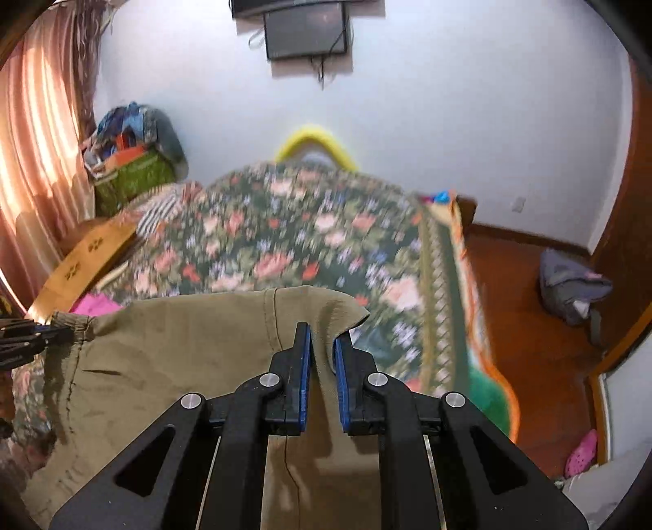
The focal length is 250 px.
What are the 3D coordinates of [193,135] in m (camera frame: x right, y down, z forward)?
(-0.822, -0.892, 1.336)

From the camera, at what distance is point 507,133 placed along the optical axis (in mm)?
929

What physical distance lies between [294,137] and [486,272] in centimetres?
128.0

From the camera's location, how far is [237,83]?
3.540 feet

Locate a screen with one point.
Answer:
[305,28]

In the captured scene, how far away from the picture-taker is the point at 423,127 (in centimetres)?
108.1

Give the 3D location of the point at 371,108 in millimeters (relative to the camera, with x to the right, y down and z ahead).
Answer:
(276, -835, 1080)

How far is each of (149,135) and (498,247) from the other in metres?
2.260

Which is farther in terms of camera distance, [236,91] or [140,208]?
[236,91]

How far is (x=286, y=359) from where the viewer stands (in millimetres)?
92

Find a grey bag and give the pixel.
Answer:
(571,285)

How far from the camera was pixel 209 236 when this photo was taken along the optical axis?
0.511 metres

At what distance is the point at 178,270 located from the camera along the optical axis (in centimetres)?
45.4

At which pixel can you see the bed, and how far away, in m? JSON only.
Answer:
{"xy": [285, 228], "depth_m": 0.478}

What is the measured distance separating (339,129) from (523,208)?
4.177 ft

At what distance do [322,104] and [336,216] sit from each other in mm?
1011

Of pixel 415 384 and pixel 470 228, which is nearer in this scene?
pixel 415 384

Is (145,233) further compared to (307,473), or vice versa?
(145,233)

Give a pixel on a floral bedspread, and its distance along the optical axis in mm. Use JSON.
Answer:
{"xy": [292, 249], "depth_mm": 425}

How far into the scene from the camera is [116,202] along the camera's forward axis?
120.3cm

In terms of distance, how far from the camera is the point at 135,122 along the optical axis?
3.397ft
